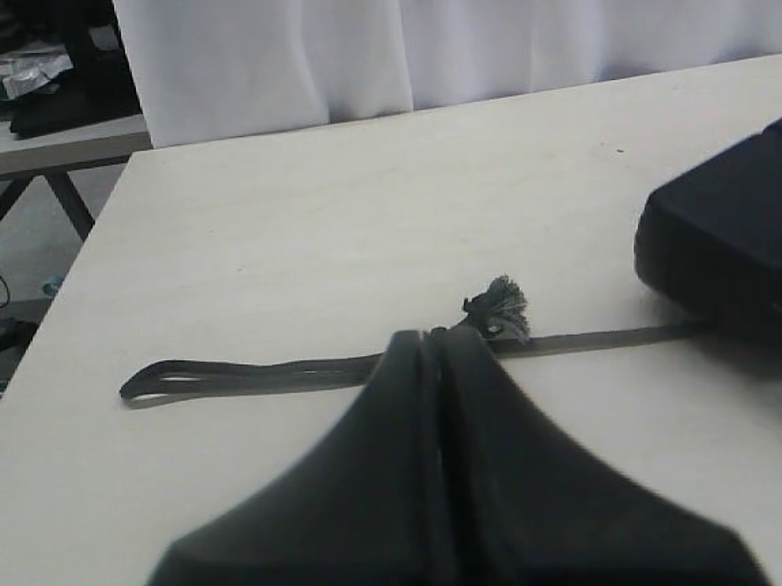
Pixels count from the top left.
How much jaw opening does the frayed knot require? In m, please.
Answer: roughly 0.037 m
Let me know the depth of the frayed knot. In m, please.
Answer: roughly 0.385 m
